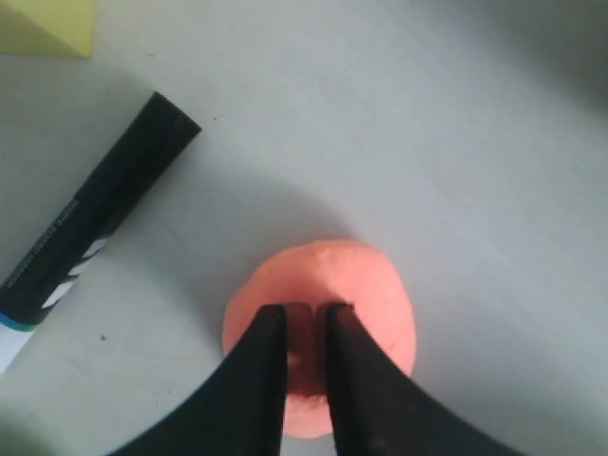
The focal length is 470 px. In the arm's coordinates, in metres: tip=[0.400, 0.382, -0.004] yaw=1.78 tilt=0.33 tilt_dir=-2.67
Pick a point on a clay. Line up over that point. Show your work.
Clay: at (315, 275)
Where the gripper would land: (308, 341)
Error right in the image: about 0.002 m
Error up in the image: about 0.017 m
Image right, in the arm's axes = (cos(yaw), sin(yaw)) = (cos(1.78), sin(1.78)) = (-0.208, 0.978)
Image up, in the arm's axes = (-sin(yaw), cos(yaw)) = (-0.978, -0.208)
Move = error right * image right + error up * image up = 0.002 * (-0.208, 0.978) + 0.017 * (-0.978, -0.208) = (-0.017, -0.002) m
New position = tip + move = (0.400, 0.382) + (-0.017, -0.002) = (0.383, 0.380) m
Distance to move = sqrt((-0.017)^2 + (-0.002)^2) = 0.017 m
Already lined up (within 0.02 m)? 0.017 < 0.02, so yes
